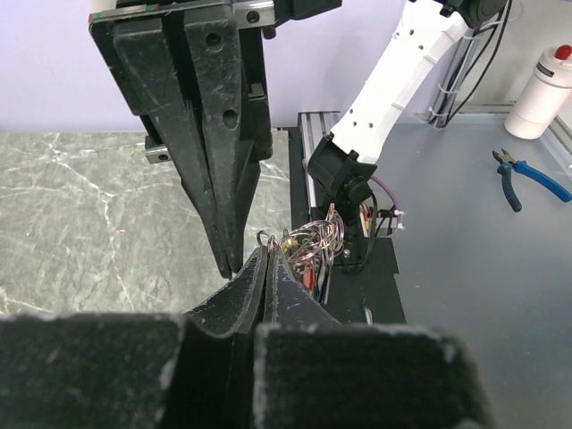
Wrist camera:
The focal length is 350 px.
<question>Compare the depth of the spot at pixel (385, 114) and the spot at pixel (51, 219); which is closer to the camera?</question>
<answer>The spot at pixel (385, 114).</answer>
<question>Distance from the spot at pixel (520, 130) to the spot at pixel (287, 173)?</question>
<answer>Roughly 50.1 cm.</answer>
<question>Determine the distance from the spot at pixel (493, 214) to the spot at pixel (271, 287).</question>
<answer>Roughly 61.6 cm.</answer>
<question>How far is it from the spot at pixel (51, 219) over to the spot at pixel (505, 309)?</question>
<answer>Roughly 72.5 cm.</answer>
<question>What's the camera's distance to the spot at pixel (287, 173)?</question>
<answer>Roughly 66.1 cm.</answer>
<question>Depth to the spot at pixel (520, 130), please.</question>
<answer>Roughly 72.2 cm.</answer>
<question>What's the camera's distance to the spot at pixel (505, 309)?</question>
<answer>Roughly 49.0 cm.</answer>
